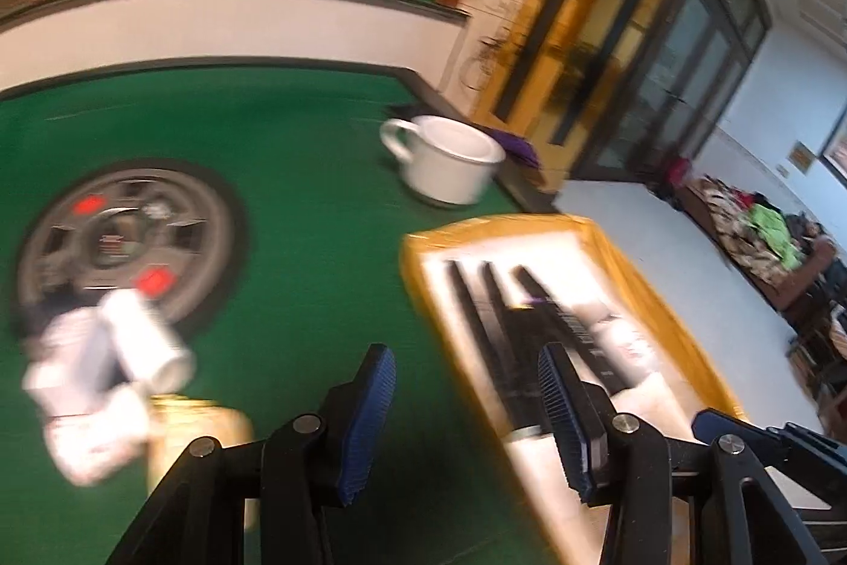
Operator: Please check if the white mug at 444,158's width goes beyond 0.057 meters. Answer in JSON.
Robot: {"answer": true}
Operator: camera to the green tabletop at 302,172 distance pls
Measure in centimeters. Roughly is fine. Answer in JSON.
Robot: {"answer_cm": 32}
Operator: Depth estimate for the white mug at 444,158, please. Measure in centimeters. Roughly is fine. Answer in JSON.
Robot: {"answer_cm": 32}
